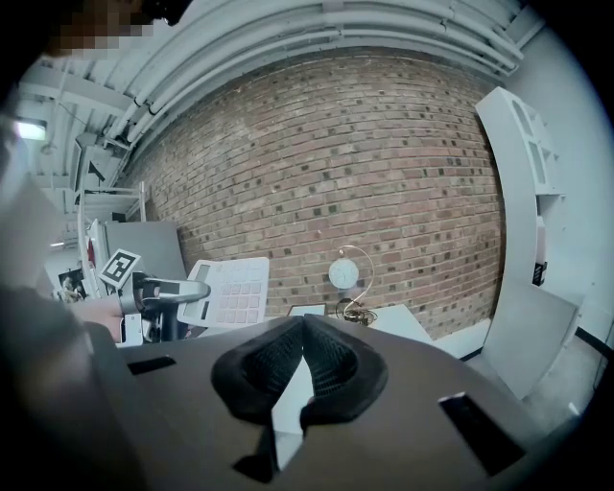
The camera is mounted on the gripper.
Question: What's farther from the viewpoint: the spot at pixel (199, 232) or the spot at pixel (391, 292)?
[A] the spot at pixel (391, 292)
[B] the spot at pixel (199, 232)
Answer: [B] the spot at pixel (199, 232)

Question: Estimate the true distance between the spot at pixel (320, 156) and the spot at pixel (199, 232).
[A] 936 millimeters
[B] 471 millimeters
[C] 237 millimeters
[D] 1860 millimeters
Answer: [A] 936 millimeters

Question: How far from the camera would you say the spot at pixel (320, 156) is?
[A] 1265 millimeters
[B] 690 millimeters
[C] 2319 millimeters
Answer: [B] 690 millimeters

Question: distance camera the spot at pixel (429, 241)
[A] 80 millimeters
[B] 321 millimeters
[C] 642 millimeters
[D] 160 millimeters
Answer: [C] 642 millimeters

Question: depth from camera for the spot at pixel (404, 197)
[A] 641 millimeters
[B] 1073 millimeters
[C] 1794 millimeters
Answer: [A] 641 millimeters

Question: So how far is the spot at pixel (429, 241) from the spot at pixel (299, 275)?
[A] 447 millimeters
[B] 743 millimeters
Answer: [B] 743 millimeters

